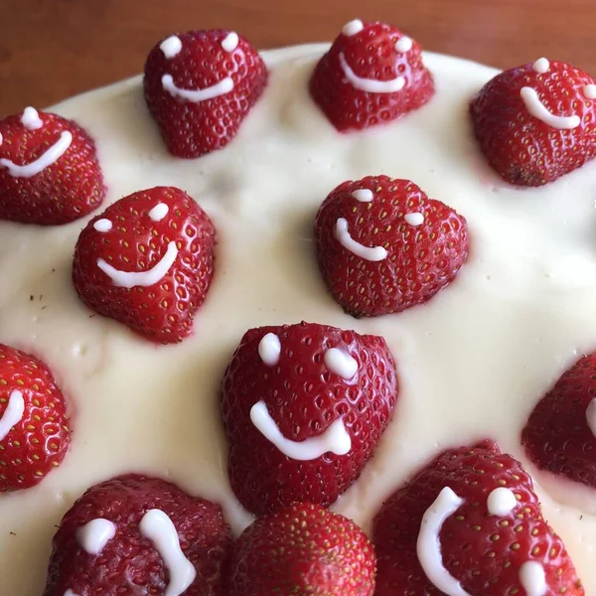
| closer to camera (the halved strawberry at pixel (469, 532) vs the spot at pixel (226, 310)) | The halved strawberry at pixel (469, 532). |
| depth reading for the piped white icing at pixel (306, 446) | 19.4 centimetres. |
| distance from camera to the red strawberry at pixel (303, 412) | 19.5 centimetres. |
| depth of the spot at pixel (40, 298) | 22.3 centimetres. |
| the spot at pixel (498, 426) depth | 20.7 centimetres. |
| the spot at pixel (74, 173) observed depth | 23.0 centimetres. |
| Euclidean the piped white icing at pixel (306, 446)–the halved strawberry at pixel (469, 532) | 3.1 centimetres. |
